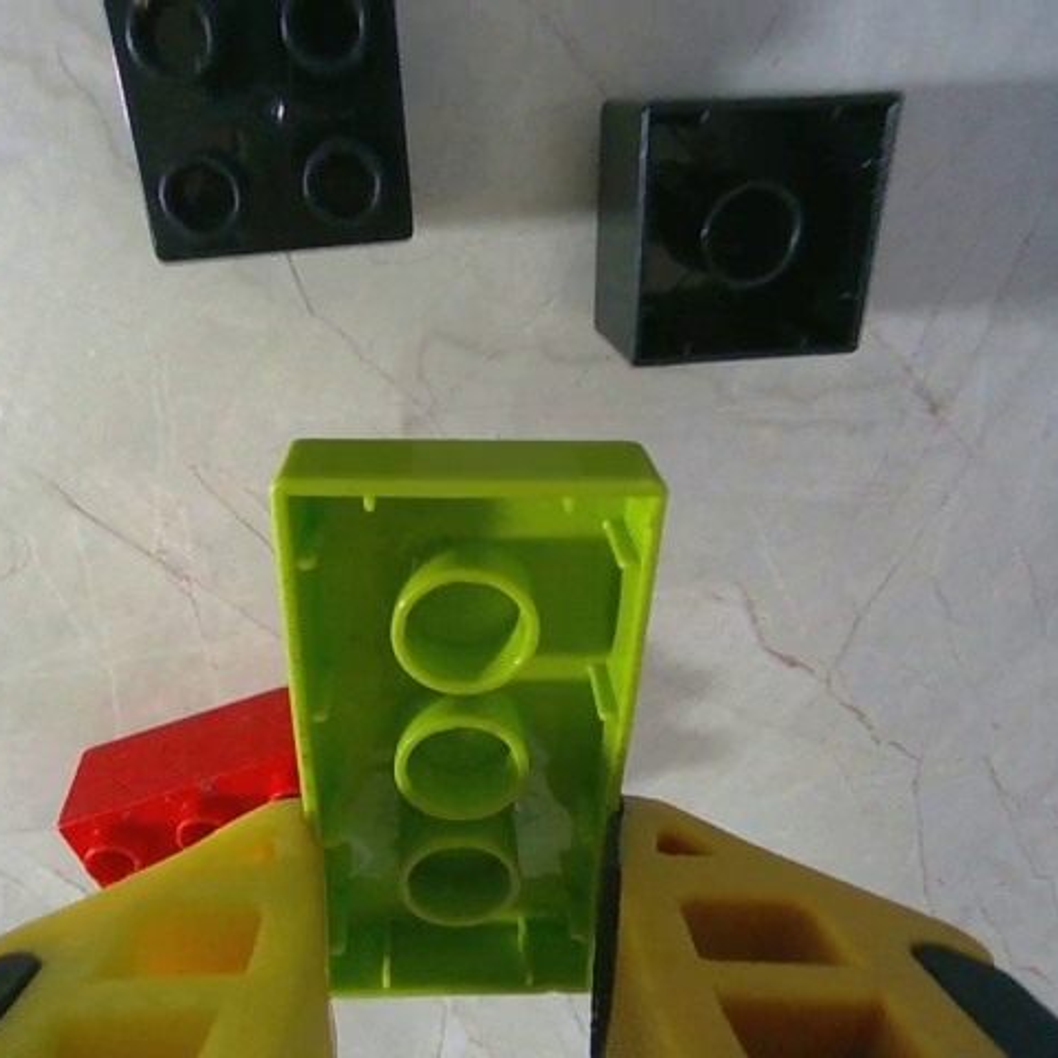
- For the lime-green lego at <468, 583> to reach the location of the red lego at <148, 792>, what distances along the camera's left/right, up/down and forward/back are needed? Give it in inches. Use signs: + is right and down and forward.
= (-2.0, 1.5, 2.5)
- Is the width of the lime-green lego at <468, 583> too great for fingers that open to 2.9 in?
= no
